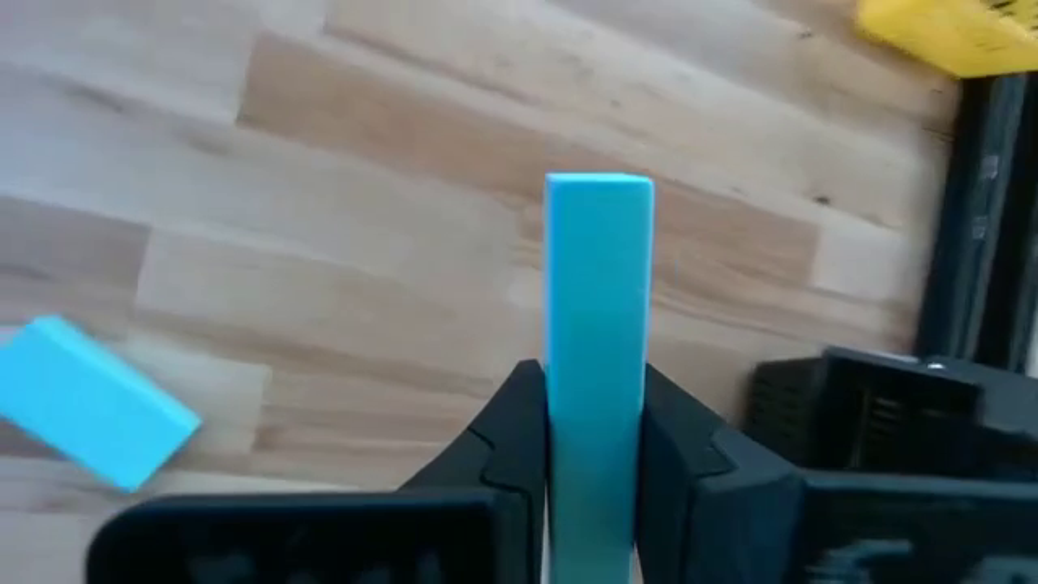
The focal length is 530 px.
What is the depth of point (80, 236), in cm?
18.4
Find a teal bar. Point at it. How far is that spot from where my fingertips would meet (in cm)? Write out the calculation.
Where the fingertips would meet: pixel (579, 382), depth ≈ 10.9 cm
Teal bar: pixel (599, 326), depth ≈ 7.6 cm
Ahead = object depth - fingertip depth = 7.6 - 10.9 = -3.3 cm
Right of the fingertips ≈ 0.0 cm
Down from the fingertips ≈ -1.4 cm
Total distance = √(ahead² + right² + down²) = √((-3.3)² + 0.0² + (-1.4)²) = 3.6 cm
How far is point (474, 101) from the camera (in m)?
0.229
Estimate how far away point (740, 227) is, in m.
0.276
